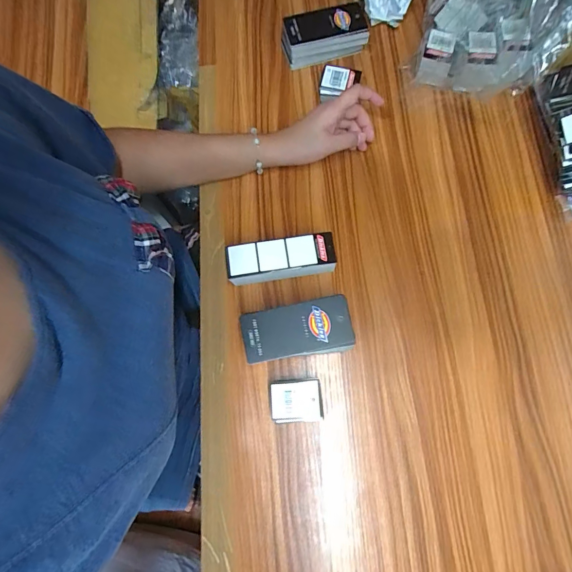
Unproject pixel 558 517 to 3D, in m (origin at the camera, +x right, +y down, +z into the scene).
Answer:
(0.287, 0.243, 0.375)

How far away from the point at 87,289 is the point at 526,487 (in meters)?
0.464

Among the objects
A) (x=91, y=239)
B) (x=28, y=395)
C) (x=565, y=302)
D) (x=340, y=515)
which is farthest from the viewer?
(x=565, y=302)

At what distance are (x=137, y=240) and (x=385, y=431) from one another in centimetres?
32.2

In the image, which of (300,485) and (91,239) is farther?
(300,485)

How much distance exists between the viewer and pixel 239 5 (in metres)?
0.567

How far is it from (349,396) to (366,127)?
336mm

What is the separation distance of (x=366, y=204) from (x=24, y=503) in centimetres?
43.1

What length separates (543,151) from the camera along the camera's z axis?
48.2cm

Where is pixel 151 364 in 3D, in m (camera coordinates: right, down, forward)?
(-0.105, 0.061, 0.280)

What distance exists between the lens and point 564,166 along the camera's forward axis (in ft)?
1.395

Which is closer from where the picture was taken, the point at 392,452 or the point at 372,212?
the point at 392,452

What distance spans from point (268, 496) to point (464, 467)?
21.3 cm

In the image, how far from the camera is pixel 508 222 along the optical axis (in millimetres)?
460

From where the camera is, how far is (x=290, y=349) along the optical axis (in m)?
0.354

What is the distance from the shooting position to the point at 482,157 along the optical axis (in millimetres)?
486

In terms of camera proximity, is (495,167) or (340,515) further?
(495,167)

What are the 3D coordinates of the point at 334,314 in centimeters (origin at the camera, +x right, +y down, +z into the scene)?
(4.9, 2.9, 36.0)

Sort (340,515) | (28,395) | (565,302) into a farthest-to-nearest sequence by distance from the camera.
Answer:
(565,302) → (340,515) → (28,395)

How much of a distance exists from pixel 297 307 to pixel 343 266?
11.3 cm

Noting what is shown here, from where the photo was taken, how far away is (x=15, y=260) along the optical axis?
192 millimetres

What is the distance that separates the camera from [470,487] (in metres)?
0.377

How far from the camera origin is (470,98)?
0.485 meters
